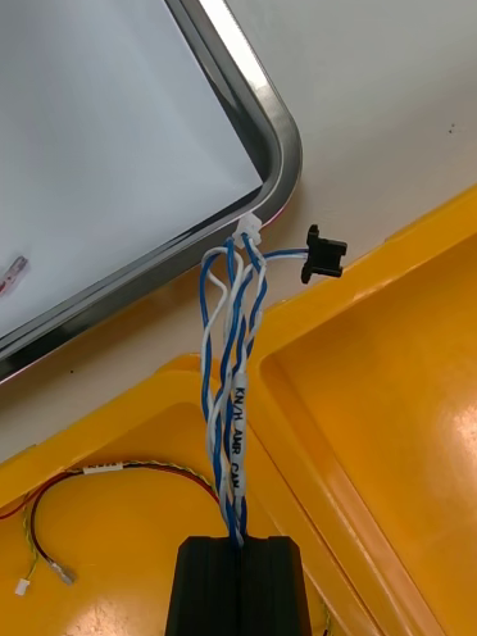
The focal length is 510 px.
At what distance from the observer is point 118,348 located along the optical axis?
291 mm

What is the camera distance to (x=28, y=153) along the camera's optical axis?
0.272 meters

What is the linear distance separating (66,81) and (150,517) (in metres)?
0.251

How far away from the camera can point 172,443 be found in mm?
295

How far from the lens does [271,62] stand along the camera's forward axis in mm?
264

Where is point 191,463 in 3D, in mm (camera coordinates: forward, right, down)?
(296, -27, 84)

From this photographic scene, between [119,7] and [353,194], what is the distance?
0.158 meters

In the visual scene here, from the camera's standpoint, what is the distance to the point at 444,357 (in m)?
0.282

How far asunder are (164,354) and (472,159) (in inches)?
7.88

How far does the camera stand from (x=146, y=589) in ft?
1.013

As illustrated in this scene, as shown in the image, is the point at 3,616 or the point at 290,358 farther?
the point at 3,616

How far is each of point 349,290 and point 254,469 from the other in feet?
0.296

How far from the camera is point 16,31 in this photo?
0.863 ft

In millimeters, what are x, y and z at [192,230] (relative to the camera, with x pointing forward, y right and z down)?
(270, -24, -47)

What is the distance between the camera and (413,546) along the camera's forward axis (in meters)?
0.299

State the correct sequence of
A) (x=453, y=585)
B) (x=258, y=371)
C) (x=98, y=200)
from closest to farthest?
(x=258, y=371) < (x=98, y=200) < (x=453, y=585)

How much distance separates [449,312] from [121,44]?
228 mm

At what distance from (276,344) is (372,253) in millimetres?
56

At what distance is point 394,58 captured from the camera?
0.262 meters

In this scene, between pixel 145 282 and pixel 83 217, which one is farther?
pixel 83 217

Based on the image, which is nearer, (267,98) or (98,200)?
(267,98)

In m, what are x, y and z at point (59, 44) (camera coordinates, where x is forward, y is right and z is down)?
(0.264, -0.095, -0.146)

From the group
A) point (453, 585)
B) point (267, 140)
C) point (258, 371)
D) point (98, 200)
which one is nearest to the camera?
point (258, 371)
